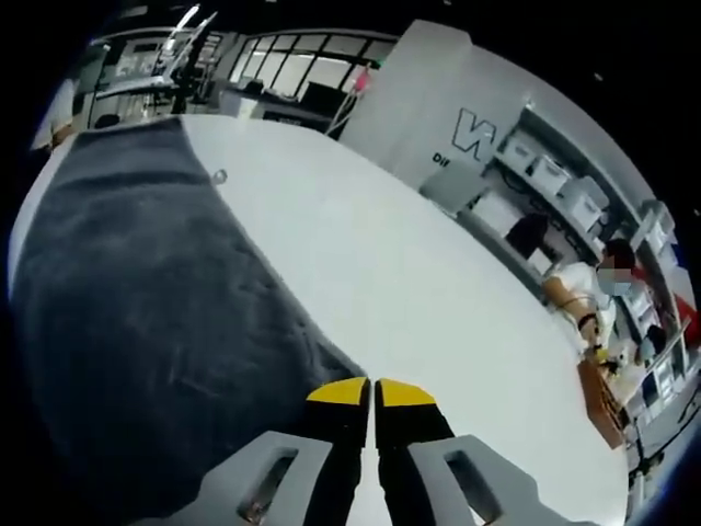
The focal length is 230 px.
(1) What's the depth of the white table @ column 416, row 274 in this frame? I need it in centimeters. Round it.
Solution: 35 cm.
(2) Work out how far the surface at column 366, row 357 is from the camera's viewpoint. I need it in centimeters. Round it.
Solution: 19 cm.
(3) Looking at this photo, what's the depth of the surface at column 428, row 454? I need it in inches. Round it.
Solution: 2 in.
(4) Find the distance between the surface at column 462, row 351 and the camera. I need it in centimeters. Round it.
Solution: 26 cm.
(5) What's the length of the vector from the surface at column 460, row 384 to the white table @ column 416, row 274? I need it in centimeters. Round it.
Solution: 18 cm.
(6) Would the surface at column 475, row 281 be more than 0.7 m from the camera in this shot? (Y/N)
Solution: N.
